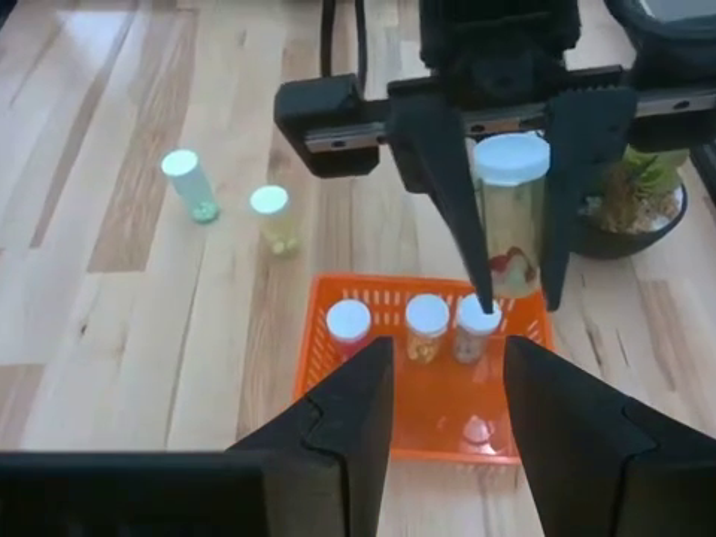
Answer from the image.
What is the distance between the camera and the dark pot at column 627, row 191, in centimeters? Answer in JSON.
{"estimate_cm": 30.3}

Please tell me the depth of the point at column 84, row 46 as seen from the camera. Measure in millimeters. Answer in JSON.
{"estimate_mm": 563}

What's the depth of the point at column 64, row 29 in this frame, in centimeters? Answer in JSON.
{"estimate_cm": 58.3}

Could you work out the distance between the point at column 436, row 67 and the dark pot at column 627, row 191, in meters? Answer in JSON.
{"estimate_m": 0.188}

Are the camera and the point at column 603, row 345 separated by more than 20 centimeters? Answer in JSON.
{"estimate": true}

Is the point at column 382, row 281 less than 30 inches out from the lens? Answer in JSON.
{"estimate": true}

